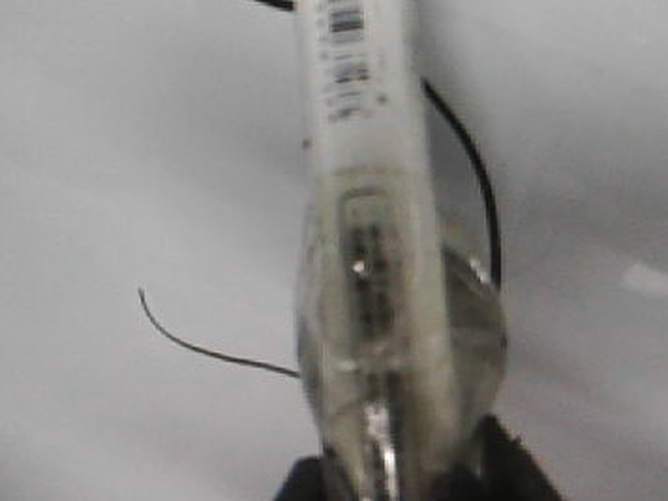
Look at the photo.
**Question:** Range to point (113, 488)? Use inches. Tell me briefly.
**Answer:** I'd estimate 11.8 inches.

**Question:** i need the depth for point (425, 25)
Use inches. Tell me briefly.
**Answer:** The depth is 5.7 inches.

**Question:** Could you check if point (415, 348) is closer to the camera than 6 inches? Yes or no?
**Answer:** Yes

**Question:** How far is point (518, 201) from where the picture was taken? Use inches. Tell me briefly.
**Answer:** Around 6.0 inches.

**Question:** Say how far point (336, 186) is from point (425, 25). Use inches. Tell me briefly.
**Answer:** They're about 2.1 inches apart.

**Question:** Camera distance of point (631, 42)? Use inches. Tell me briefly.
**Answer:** Point (631, 42) sits about 5.0 inches away.

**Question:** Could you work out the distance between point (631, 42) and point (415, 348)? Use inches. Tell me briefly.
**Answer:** Around 2.3 inches, point to point.

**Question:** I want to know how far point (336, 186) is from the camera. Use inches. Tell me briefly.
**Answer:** I'd say 4.0 inches.

